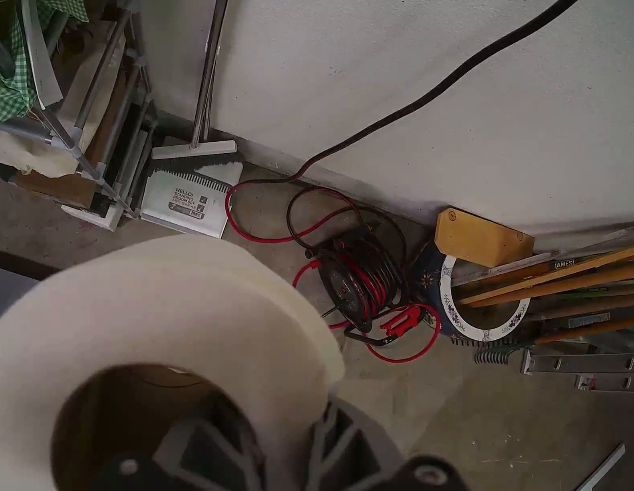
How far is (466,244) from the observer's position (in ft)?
3.89

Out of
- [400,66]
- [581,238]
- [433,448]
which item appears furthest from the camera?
[433,448]

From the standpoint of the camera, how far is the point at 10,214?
1.06 metres

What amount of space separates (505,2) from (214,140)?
87.9 cm

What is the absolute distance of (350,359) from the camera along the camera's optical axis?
1.38 meters

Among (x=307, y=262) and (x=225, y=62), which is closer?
(x=225, y=62)

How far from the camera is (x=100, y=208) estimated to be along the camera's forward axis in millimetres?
1011

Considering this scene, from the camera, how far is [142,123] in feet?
3.31

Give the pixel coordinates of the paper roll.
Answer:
(147, 339)

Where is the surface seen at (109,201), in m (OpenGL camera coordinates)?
(-0.573, 0.131, -1.028)

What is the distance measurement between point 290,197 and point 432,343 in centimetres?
77.4

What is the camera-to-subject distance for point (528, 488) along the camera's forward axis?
157.8cm

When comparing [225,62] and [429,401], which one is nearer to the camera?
[225,62]

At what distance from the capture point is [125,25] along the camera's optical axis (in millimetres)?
599

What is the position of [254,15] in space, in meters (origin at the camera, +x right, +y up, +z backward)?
(-0.097, 0.376, -0.623)

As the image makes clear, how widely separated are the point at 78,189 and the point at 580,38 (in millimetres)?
909

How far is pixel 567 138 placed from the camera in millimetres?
737

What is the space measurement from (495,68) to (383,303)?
720mm
